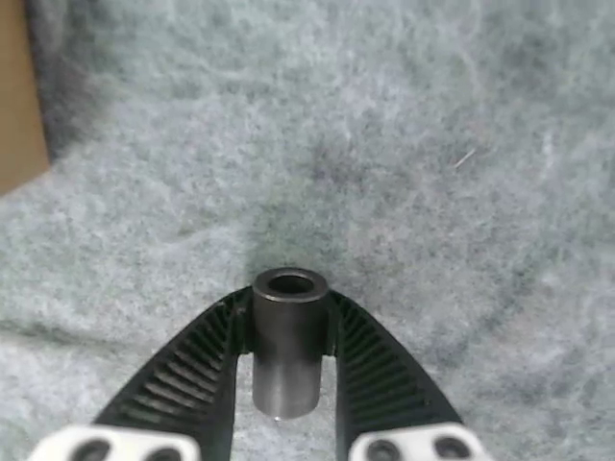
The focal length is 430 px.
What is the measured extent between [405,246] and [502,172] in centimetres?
3.0

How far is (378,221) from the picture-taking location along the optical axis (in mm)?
114

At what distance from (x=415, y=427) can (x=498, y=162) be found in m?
0.066

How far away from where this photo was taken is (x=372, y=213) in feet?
0.373

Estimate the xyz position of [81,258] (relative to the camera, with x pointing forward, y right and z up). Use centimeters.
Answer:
(12.1, -6.6, -0.8)

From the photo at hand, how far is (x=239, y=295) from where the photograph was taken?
11.8 centimetres

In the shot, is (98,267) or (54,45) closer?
(54,45)

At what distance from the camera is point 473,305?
12.2 cm

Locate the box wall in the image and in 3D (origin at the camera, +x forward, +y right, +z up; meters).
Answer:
(17,96), at (0.095, -0.066, 0.030)

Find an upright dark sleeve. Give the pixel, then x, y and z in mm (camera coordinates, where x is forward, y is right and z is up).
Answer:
(289, 356), at (107, -7, -31)

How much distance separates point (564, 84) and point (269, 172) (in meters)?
0.073

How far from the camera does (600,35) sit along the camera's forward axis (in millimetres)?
97

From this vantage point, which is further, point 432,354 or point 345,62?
point 432,354

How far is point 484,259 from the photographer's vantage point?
0.117 meters

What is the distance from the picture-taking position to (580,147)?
10.6 centimetres

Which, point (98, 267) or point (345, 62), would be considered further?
point (98, 267)

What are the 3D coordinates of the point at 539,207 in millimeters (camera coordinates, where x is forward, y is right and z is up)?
(111, 57, 6)

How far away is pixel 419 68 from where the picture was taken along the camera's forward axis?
101 millimetres

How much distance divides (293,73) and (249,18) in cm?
1.5
